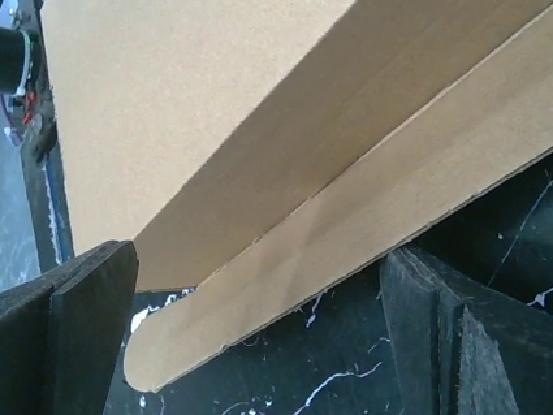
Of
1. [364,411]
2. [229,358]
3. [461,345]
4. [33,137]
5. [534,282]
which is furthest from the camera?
[33,137]

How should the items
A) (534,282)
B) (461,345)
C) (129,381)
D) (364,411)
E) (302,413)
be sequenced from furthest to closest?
(129,381) → (302,413) → (364,411) → (534,282) → (461,345)

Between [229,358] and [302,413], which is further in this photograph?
[229,358]

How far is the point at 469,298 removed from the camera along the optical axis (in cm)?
9.5

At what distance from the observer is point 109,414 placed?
1.144ft

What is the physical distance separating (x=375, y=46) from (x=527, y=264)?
0.08m

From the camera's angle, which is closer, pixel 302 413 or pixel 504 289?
pixel 504 289

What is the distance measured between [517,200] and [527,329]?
81mm

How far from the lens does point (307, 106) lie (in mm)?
144

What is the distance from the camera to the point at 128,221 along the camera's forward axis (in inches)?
7.57

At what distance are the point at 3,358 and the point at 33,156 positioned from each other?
17.74 inches

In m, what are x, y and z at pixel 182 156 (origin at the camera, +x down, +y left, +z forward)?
(-0.017, 0.030, 0.166)

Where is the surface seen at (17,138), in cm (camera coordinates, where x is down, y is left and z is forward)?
(-7.3, 27.3, 53.8)

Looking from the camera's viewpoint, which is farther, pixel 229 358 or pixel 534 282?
pixel 229 358

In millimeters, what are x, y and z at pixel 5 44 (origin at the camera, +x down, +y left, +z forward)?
(-148, 246, 460)

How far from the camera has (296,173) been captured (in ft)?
0.57

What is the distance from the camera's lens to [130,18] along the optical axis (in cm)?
20.1

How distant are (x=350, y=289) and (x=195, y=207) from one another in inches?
2.61

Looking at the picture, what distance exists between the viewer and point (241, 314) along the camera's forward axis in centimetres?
21.7

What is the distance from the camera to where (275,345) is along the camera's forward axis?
225 mm

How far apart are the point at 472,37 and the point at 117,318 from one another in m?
0.12

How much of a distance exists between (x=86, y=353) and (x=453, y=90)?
0.391 ft

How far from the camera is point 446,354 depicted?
98mm
